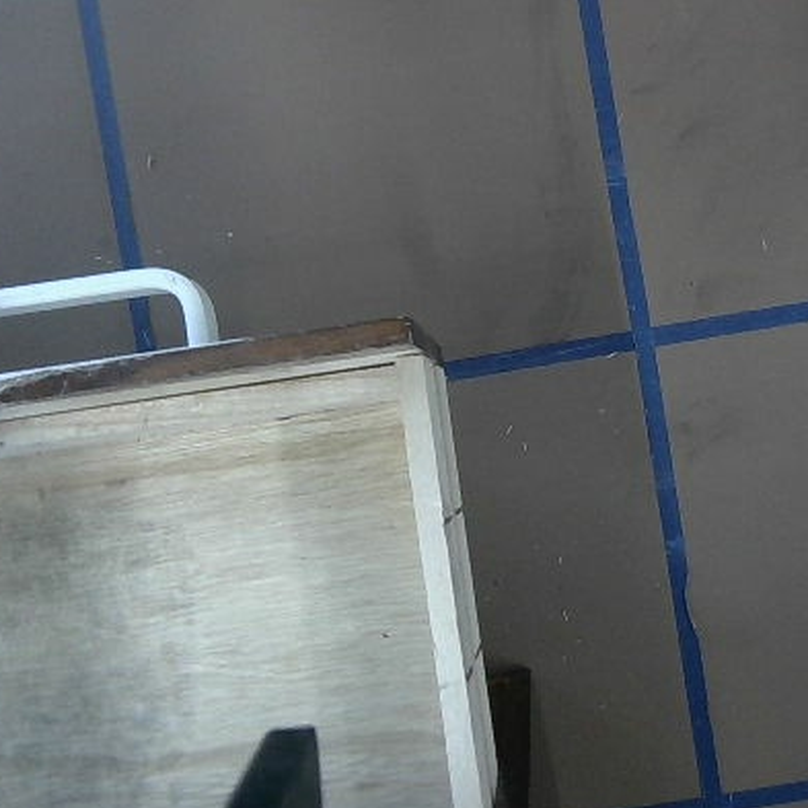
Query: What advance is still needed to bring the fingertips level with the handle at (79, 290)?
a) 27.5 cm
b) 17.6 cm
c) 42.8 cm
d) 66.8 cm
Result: b)
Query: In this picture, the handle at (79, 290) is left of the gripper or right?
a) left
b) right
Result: a)
